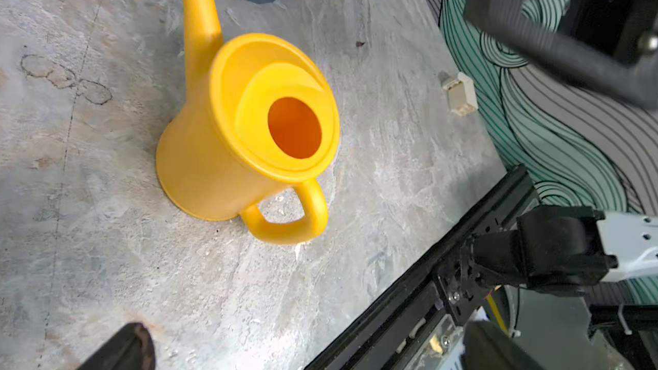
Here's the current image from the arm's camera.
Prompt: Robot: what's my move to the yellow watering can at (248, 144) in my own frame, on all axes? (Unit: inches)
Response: Left 1.3 inches, then up 0.1 inches, then forward 4.2 inches.

